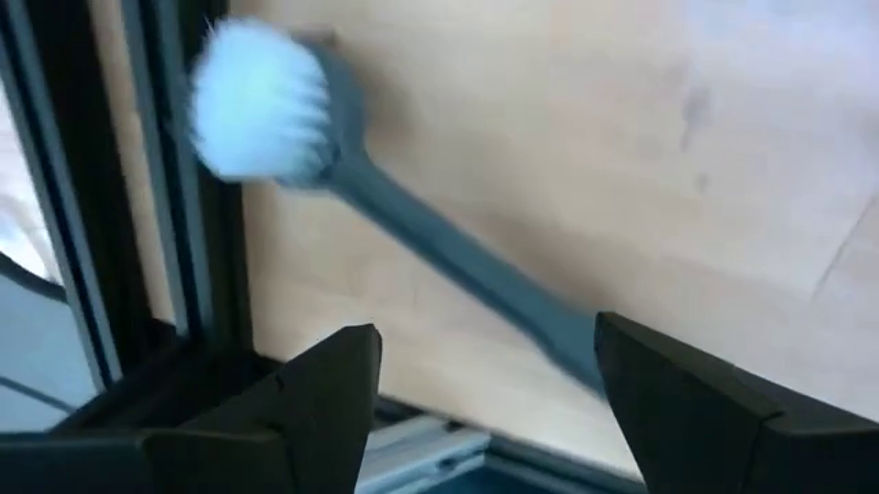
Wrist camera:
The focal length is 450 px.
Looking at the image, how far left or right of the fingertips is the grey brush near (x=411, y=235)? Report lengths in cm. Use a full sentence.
To be in line with the grey brush near (x=411, y=235), the fingertips should slide 2 centimetres left.
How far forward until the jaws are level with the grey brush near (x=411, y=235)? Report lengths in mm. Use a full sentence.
In the gripper's forward direction, the gap from the tips to the grey brush near (x=411, y=235) measures 24 millimetres.
